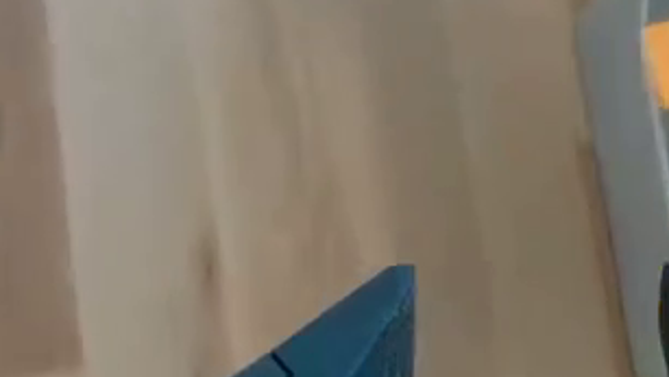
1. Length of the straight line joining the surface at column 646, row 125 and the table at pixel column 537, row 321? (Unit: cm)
Approximately 8.5 centimetres
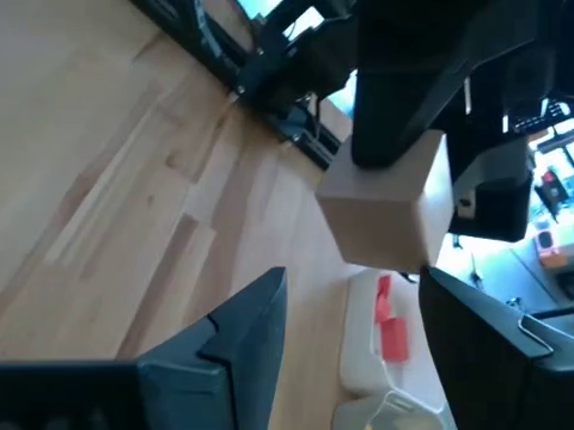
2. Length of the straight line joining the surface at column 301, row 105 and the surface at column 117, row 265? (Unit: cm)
Approximately 36.9 centimetres
